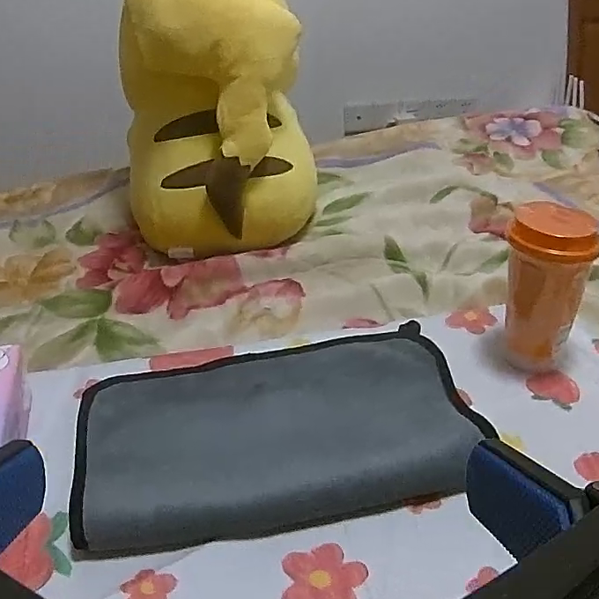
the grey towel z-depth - 18.7 inches.
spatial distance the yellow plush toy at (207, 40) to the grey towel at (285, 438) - 16.8 inches.
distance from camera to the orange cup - 18.7 inches.
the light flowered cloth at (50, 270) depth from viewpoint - 31.5 inches.
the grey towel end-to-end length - 11.7 inches.
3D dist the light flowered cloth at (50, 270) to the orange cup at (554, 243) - 23.3 inches.
